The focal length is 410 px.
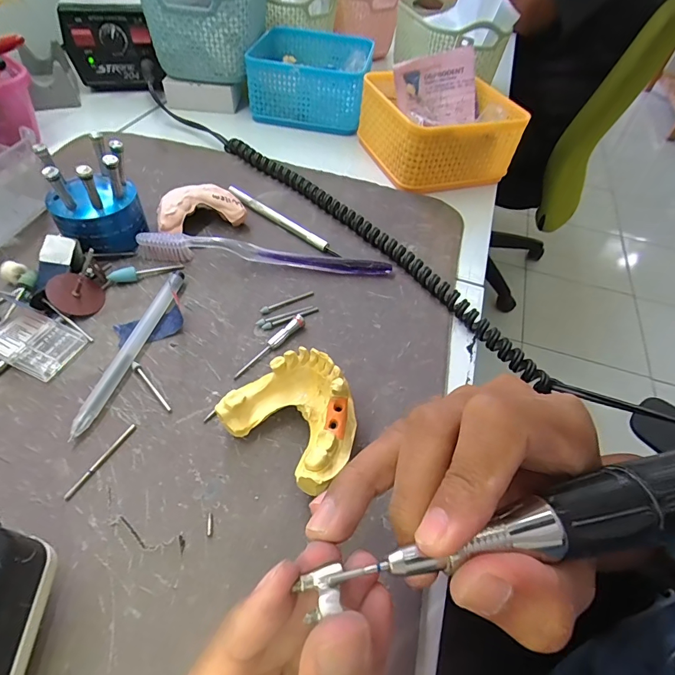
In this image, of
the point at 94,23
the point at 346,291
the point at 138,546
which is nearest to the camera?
the point at 138,546

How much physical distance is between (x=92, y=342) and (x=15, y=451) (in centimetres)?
7.3

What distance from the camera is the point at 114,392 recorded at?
0.768 feet

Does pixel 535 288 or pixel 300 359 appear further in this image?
pixel 535 288

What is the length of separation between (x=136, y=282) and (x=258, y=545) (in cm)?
20.0

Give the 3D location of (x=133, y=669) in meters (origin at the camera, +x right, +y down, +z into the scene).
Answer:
(-0.079, 0.128, 0.159)

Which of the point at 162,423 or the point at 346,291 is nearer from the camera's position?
the point at 162,423

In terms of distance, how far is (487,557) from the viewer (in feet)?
0.38

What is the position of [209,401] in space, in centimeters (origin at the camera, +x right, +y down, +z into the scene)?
(-7.4, 3.7, 23.6)

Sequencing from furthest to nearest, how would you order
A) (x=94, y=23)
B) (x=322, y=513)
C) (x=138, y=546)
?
(x=94, y=23) > (x=138, y=546) > (x=322, y=513)

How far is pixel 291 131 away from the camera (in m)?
0.47

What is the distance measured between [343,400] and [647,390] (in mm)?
1532

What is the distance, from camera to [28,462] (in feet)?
0.68

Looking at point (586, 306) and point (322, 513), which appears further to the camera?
point (586, 306)

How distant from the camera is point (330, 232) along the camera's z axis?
35.0 cm

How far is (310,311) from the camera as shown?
11.27 inches

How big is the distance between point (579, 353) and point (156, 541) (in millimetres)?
1858

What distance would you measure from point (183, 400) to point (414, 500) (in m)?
0.16

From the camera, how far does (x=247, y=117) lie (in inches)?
18.86

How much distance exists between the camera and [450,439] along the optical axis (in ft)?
0.43

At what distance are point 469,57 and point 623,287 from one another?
1.62 metres

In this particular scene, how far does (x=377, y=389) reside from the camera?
0.25 metres

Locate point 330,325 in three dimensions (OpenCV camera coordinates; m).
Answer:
(-0.005, -0.008, 0.281)
